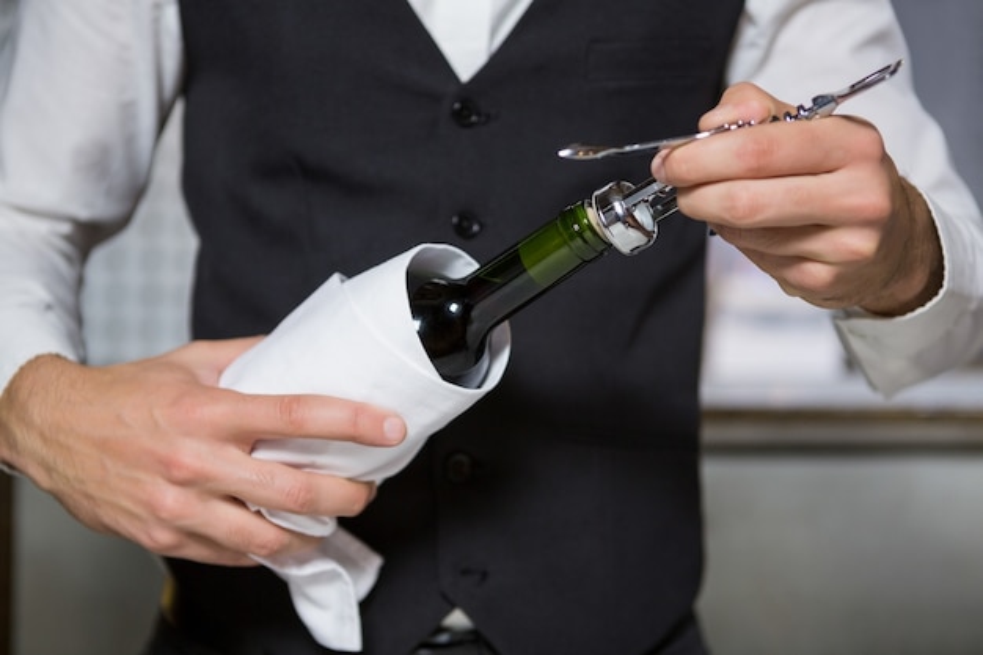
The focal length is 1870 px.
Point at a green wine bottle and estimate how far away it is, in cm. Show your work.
Pixel: (528, 275)
Edge pixels: (424, 344), (669, 187)
Size in pixels = sqrt((669 - 424)^2 + (344 - 187)^2) = 291 px
Real size: about 18.0 cm
Distance = focal length * real size / size in pixels = 1870 * 18.0 / 291 = 115.7 cm
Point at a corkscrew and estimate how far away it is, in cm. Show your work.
Pixel: (655, 195)
Edge pixels: (595, 211), (900, 60)
Size in pixels = sqrt((900 - 595)^2 + (211 - 60)^2) = 340 px
Real size: about 19.6 cm
Distance = focal length * real size / size in pixels = 1870 * 19.6 / 340 = 107.8 cm
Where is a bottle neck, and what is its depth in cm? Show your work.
Pixel: (533, 267)
Edge pixels: (468, 325), (594, 220)
Size in pixels = sqrt((594 - 468)^2 + (325 - 220)^2) = 164 px
Real size: about 10.0 cm
Distance = focal length * real size / size in pixels = 1870 * 10.0 / 164 = 114.0 cm
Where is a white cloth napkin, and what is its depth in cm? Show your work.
Pixel: (366, 371)
Edge pixels: (313, 635), (388, 261)
Size in pixels = sqrt((388 - 313)^2 + (635 - 261)^2) = 381 px
Real size: about 23.7 cm
Distance = focal length * real size / size in pixels = 1870 * 23.7 / 381 = 116.3 cm
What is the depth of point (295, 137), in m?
1.363
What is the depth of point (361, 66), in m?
1.343
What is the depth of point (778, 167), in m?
1.029
